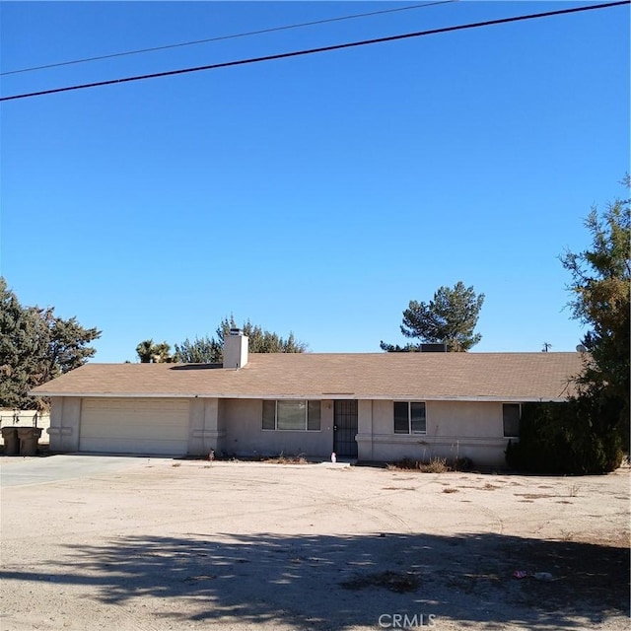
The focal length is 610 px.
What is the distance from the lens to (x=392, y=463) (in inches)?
867

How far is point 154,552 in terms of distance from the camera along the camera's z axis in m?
8.84

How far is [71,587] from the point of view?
23.3ft

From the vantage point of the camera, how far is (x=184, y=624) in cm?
599

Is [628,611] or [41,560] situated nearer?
[628,611]

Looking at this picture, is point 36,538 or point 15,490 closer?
point 36,538

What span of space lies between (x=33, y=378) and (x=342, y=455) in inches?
1301

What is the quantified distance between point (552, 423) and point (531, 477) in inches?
413

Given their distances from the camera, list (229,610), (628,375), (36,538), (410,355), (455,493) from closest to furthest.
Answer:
(229,610), (628,375), (36,538), (455,493), (410,355)

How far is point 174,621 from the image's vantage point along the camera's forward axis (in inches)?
239

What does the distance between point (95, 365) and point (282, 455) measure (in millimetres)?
12147

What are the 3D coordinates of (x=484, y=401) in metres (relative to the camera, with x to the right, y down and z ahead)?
(6.01, 3.07, 21.84)

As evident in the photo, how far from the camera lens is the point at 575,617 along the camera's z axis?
630 centimetres

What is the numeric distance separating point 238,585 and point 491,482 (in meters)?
12.1

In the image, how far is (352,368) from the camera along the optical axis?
86.9 ft

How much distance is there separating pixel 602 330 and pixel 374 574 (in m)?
4.64

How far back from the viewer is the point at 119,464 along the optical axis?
71.5 ft

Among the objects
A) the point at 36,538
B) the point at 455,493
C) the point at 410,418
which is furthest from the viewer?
the point at 410,418

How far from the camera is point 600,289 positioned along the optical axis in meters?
8.70

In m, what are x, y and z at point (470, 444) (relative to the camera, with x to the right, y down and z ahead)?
(5.60, 4.64, 22.17)

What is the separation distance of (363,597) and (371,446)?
1623 centimetres

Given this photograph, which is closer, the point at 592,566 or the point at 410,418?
the point at 592,566

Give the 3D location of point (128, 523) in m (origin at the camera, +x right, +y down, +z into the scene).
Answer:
(-3.39, 3.77, 11.16)
